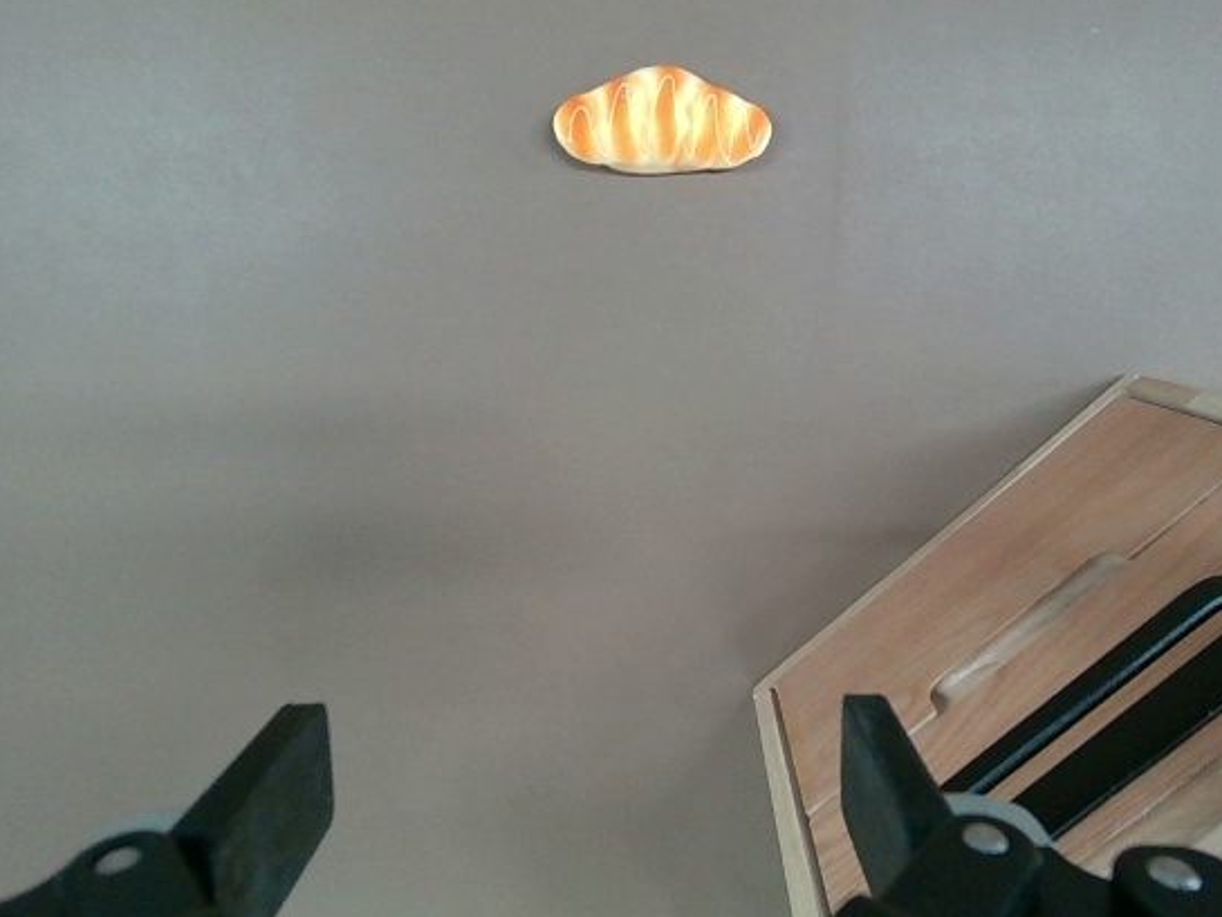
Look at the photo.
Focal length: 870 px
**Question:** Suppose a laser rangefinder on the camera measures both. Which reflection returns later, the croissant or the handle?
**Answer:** the croissant

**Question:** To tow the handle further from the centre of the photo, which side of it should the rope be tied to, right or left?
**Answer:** right

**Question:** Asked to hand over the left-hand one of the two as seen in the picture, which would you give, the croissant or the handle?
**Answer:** the croissant

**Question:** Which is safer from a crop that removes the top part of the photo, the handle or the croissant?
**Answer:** the handle

